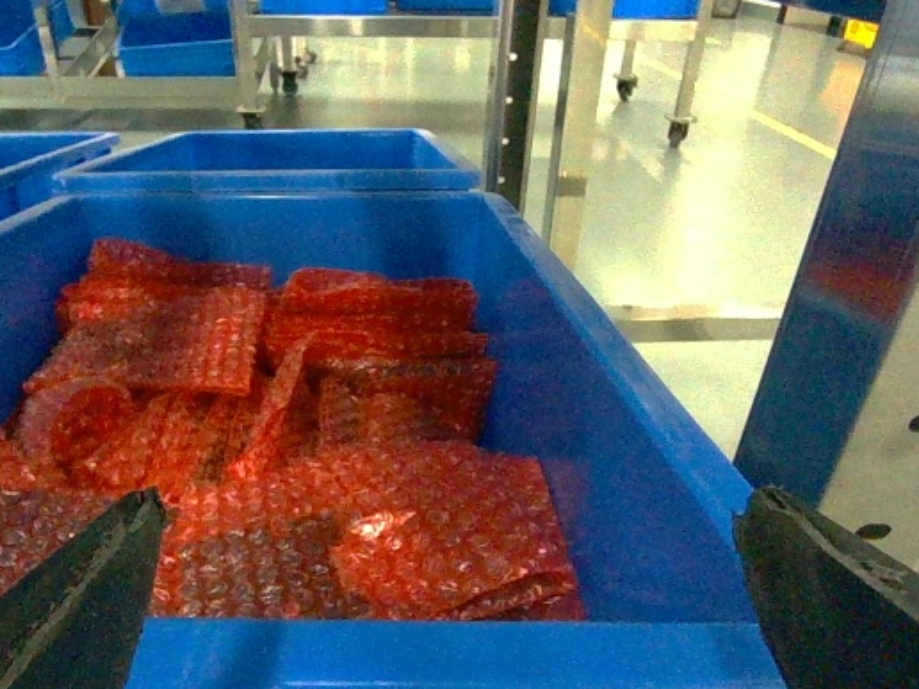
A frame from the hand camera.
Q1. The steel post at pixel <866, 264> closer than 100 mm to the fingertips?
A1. No.

